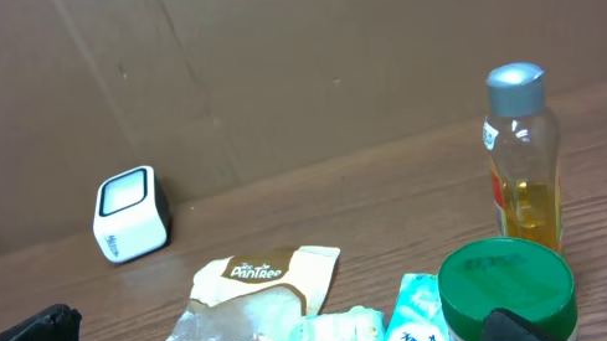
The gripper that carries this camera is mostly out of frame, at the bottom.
In the wrist camera view, aligning the jaws with the small packet at x=418, y=337 takes a move of 3.3 inches right and 5.2 inches down.
The separation between the fingertips and the green-lidded jar at x=504, y=273 measures 6.5 inches.
With the gripper as reference, the snack packet at x=258, y=290 sits to the left.
The forward offset of the small packet at x=418, y=337 from the gripper's fingertips along the approach axis is 4.9 inches.
The along-axis distance from the fingertips to the snack packet at x=258, y=290 works out to 8.8 inches.
